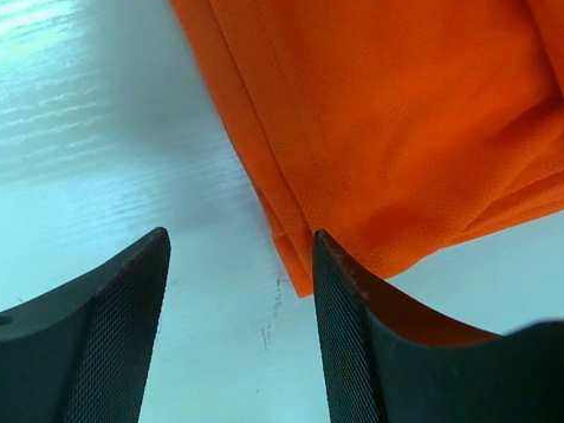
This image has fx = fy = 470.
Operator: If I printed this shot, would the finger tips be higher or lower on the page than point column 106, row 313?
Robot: higher
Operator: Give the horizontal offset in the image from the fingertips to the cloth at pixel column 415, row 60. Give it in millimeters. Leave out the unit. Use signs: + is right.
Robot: 63
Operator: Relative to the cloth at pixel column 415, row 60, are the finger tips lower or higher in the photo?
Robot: lower
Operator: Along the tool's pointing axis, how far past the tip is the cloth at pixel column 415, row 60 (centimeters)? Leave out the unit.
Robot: 6
